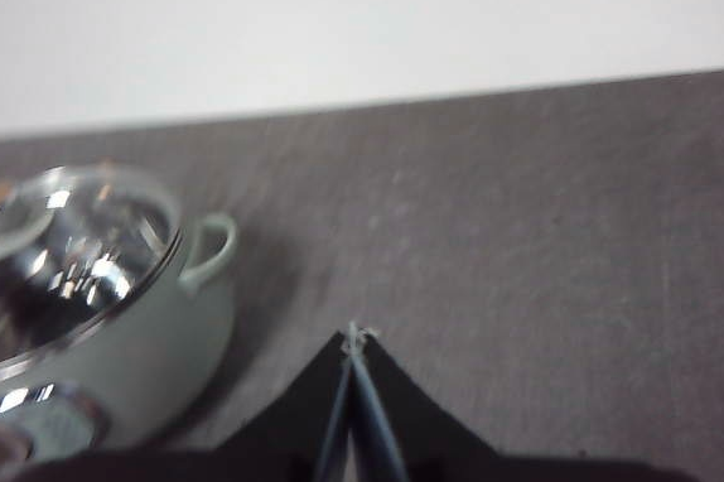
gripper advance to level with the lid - 13.2 inches
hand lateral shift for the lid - left by 10.4 inches
